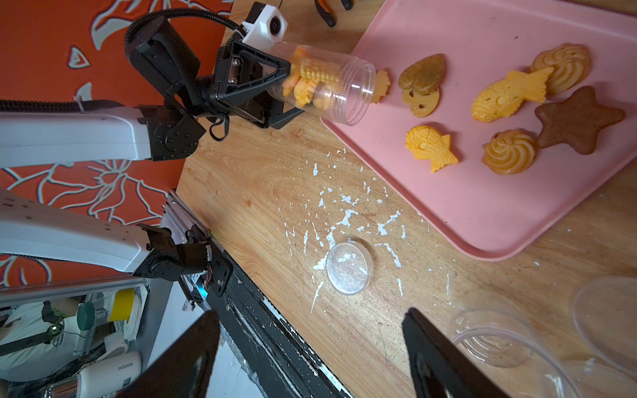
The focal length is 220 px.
vertical offset, wrist-cam image, gripper line to the jar located at [344, 90]
No need to be exact. Answer: 0.07 m up in the wrist view.
If the hand keeps moving straight where it points, how far until the fingertips are level with the jar located at [344, 90]? No need to be exact. Answer: Around 0.19 m to go.
Is the jar located at [344, 90] right of the gripper or left of it? Answer: The answer is right.
